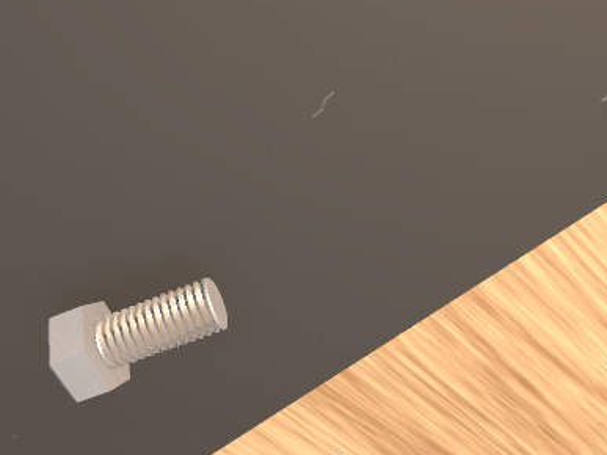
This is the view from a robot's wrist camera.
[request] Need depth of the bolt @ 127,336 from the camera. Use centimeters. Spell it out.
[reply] Eleven centimetres.
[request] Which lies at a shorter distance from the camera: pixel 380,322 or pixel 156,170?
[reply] Pixel 156,170.
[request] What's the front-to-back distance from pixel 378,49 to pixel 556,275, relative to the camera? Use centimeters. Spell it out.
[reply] Three centimetres.
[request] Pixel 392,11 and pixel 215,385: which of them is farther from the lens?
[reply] Pixel 215,385.
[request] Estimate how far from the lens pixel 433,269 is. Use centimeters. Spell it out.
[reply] Thirteen centimetres.
